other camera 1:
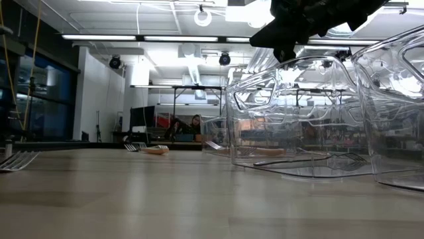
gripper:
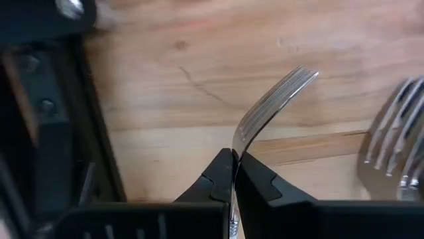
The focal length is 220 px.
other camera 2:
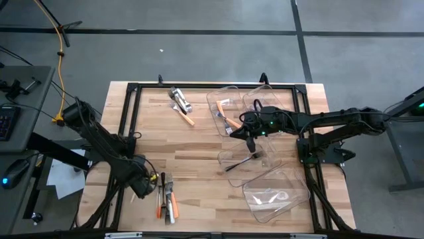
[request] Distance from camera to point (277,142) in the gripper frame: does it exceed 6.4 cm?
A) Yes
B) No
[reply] A
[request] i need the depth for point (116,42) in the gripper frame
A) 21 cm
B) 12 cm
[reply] B
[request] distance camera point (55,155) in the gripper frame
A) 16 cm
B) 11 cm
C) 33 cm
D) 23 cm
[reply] B
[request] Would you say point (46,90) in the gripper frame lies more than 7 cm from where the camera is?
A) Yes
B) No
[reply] A
